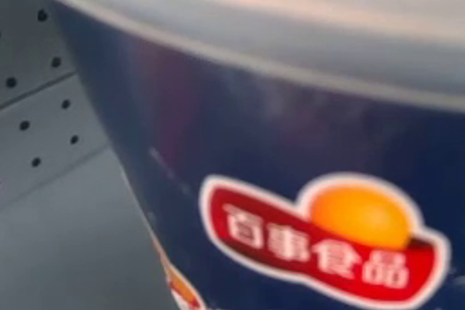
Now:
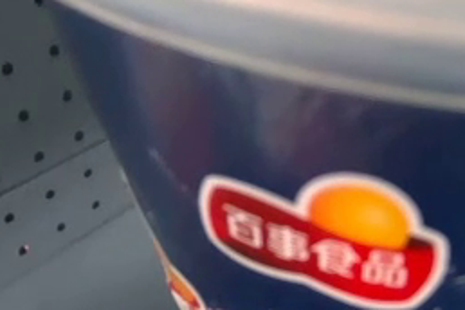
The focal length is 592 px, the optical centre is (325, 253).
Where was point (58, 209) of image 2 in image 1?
[33, 143]
